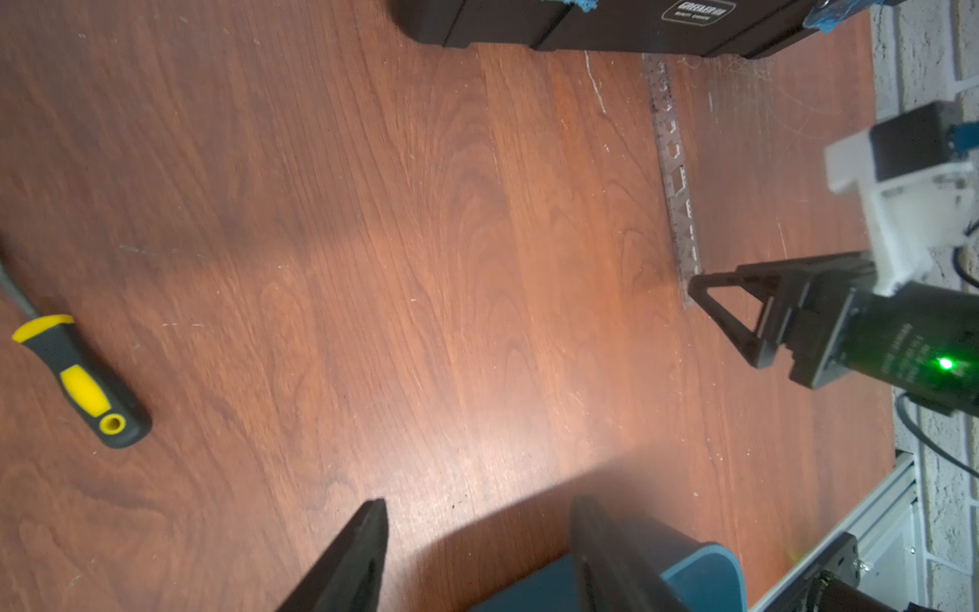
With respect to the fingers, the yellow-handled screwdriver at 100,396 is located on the left.
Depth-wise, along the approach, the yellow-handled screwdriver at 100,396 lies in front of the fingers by 5.7cm.
